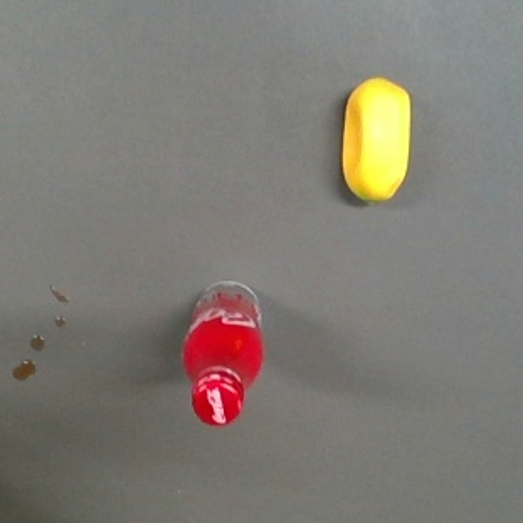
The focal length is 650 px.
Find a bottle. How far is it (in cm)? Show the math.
Pixel: (222, 343)
Edge pixels: (182, 353), (263, 353)
Span in pixels = 263 - 182 = 81 px
Real span: about 5.2 cm
Depth = focal length * real span / span in pixels = 650 * 5.2 / 81 = 41.7 cm
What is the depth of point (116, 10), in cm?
46.0
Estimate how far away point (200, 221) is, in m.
0.50
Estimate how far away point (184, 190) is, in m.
0.49
